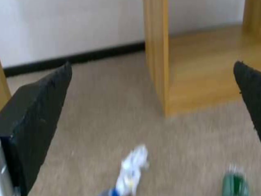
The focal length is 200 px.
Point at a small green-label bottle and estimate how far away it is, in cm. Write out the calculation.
Position in the image: (235, 185)
Edge pixels: (222, 183), (247, 182)
Span in pixels = √((247 − 222)² + (183 − 182)²) = 25 px
Real span ≈ 5.9 cm
Depth = focal length × real span ÷ span in pixels = 200 × 5.9 ÷ 25 = 47.2 cm
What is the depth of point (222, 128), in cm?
67.0
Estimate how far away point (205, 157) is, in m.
0.59
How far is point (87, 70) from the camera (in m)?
1.05
